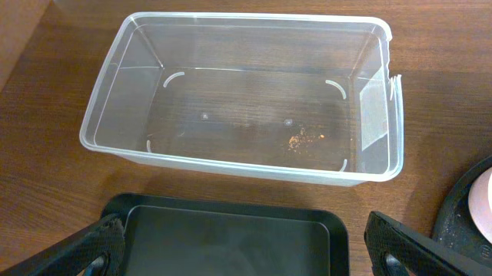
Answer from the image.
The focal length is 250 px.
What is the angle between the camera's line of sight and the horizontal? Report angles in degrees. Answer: 67°
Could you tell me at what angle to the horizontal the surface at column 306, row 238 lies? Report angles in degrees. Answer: 1°
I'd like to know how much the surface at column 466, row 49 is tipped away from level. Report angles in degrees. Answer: 0°
